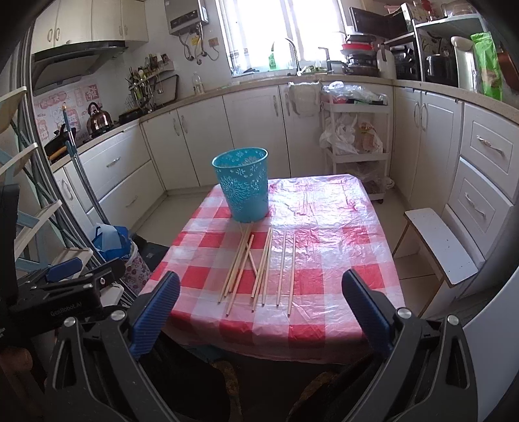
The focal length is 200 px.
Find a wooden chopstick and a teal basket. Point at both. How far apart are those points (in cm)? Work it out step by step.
Wooden chopstick: at (249, 245), depth: about 42.8 cm
Teal basket: at (240, 169), depth: about 40.9 cm
Gap across the image: about 16.2 cm
Depth gap = 42.8 - 40.9 = 1.9 cm
Total distance = sqrt(gap across the image^2 + depth gap^2) = sqrt(16.2^2 + 1.9^2) = 16.3 cm
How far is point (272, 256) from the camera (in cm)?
39.9
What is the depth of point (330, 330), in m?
0.245
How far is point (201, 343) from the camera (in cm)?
33.5
